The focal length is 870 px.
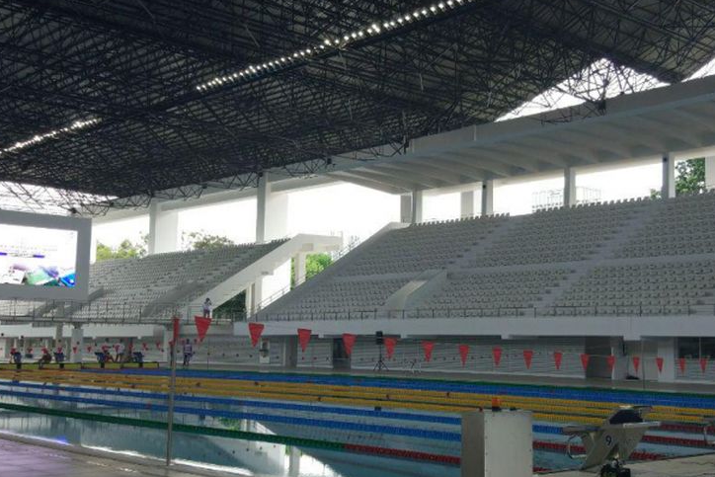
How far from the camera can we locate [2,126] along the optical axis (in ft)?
124

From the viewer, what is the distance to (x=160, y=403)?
20.9m

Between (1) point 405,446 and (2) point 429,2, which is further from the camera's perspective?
(2) point 429,2

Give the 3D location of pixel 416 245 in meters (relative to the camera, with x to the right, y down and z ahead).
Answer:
(2.77, 0.33, 40.60)

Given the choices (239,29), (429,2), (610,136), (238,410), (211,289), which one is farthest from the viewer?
(211,289)

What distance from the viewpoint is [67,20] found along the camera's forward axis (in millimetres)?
25897

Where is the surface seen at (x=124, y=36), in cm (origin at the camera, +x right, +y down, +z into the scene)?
(-683, -597, 2633)

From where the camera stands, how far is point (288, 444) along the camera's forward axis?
12.5m

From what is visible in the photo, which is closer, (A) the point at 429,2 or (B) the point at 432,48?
(A) the point at 429,2

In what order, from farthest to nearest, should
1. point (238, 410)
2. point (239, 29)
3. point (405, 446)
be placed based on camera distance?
point (239, 29) > point (238, 410) > point (405, 446)

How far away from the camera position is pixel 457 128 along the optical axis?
38182 millimetres

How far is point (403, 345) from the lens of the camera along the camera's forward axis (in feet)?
115

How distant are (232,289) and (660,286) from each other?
25371 mm

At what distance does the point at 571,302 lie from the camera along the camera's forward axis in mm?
28157

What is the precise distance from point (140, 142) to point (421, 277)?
618 inches

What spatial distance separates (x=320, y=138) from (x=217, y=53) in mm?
13068

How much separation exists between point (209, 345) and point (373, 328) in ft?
48.6

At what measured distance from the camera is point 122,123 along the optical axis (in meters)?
38.9

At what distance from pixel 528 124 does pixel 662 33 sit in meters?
9.68

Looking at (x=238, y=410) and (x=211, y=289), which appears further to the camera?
(x=211, y=289)

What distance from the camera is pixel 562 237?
113ft

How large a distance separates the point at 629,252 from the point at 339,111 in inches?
531

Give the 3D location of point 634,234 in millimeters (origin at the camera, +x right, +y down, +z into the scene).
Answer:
(10343, -151, 31746)
